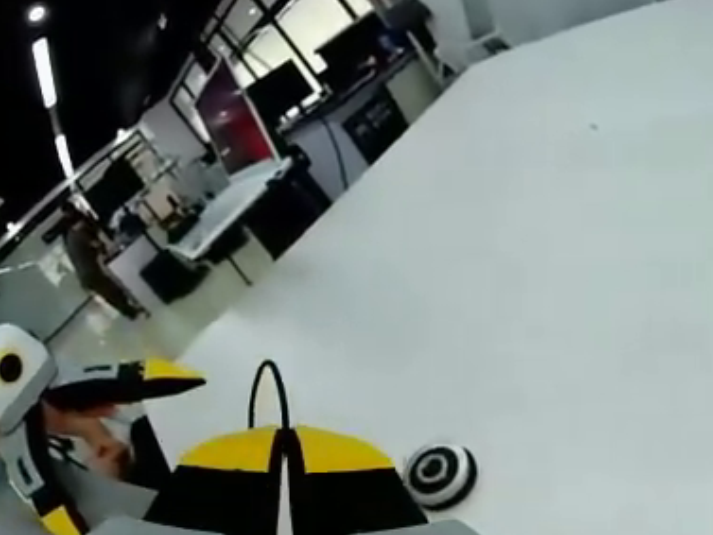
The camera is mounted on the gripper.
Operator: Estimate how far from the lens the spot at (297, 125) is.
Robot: 220.0 centimetres
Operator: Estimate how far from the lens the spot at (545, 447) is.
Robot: 20.1 centimetres
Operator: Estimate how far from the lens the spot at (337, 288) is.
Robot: 48.8 centimetres
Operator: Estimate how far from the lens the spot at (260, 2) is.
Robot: 333.8 centimetres
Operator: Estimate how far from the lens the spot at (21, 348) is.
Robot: 20.5 centimetres
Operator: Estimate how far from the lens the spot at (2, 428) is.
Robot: 18.3 centimetres
